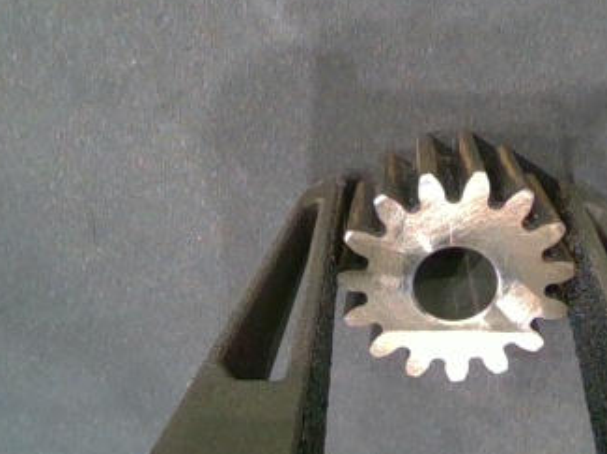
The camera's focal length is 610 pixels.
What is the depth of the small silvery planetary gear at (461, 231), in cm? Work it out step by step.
True span ≈ 4.4 cm
Endpoints: (443, 362), (475, 138)
Span in pixels = √((475 − 443)² + (362 − 138)²) = 226 px
Depth = focal length × true span / span in pixels = 610 × 4.4 / 226 = 11.9 cm
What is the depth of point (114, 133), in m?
0.12
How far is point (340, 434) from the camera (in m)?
0.15
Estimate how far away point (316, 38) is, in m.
0.11
